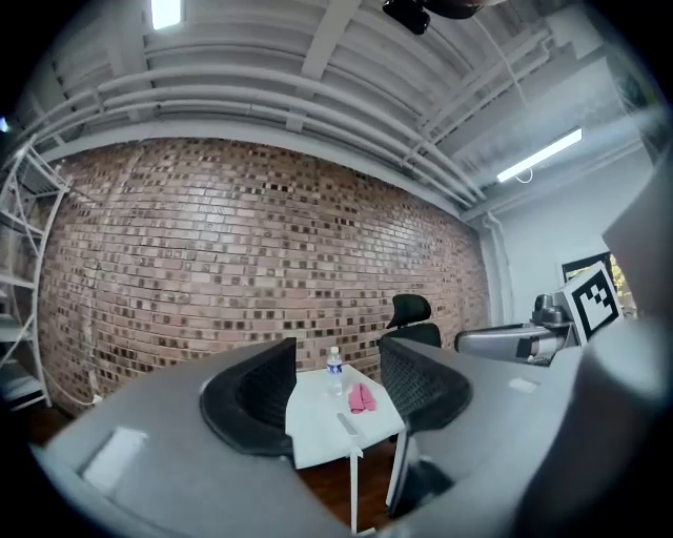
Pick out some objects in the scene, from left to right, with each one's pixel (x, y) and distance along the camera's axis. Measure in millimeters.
1. clear plastic bottle: [334, 361], 586 mm
2. pink cloth: [361, 398], 478 mm
3. black office chair: [409, 309], 785 mm

